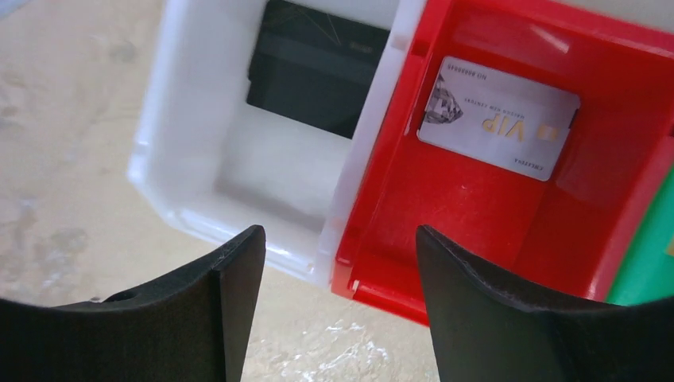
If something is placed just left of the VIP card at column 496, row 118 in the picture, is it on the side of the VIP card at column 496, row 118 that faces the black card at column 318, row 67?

yes

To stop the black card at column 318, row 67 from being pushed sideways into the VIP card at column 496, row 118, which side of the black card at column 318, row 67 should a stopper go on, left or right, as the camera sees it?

right

